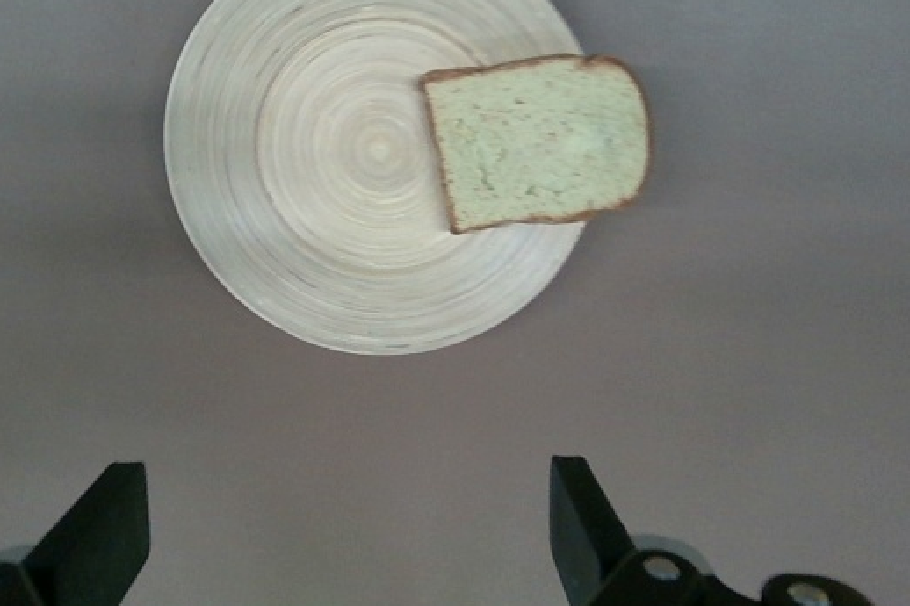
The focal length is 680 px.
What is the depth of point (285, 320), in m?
0.516
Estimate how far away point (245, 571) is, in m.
0.617
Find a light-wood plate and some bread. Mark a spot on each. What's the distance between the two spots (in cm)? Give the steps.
Light-wood plate: pixel (322, 137), depth ≈ 50.0 cm
Bread: pixel (540, 143), depth ≈ 44.9 cm
Difference in the image plane ≈ 14.9 cm
Depth difference = 50.0 - 44.9 = 5.1 cm
Straight-line distance = sqrt(difference in the image plane^2 + depth difference^2) = sqrt(14.9^2 + 5.1^2) = 15.7 cm
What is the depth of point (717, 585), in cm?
10.5
